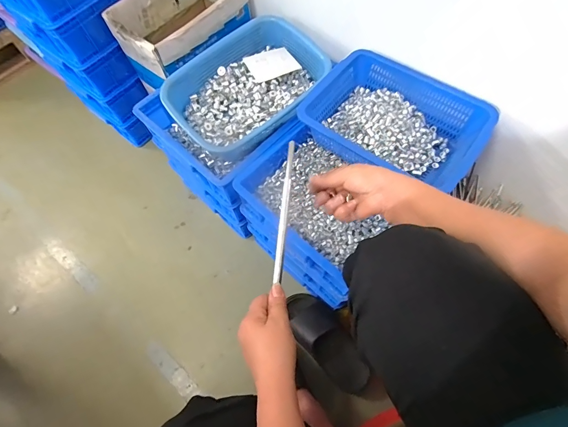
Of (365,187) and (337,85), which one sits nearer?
(365,187)

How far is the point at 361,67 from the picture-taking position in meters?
0.668

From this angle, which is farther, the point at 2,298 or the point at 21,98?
the point at 21,98

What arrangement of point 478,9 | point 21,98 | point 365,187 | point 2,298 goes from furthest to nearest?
point 21,98, point 2,298, point 478,9, point 365,187

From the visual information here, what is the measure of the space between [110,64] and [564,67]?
1017 millimetres

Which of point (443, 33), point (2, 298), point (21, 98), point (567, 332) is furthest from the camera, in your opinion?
point (21, 98)

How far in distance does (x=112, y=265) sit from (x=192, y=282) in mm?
231

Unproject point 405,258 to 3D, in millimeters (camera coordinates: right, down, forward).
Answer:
(133, 49, 346)

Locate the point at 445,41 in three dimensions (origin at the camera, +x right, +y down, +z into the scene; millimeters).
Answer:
(336, -356, 658)

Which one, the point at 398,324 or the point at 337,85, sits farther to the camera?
the point at 337,85

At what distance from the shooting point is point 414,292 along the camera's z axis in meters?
0.337

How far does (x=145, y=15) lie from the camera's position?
31.78 inches

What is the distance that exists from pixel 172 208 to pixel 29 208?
1.366 feet

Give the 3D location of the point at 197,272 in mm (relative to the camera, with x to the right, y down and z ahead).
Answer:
(-234, 159, 855)

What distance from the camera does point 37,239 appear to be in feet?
2.985

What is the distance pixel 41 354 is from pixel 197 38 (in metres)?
0.893

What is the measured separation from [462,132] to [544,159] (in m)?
0.152

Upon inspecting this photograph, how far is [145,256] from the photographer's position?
0.882 m

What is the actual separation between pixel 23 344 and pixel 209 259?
1.703 ft

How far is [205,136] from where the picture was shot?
692 mm

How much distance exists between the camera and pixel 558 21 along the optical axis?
0.497 m

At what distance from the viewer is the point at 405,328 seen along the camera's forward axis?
33.0 cm

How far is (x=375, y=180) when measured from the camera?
0.424m
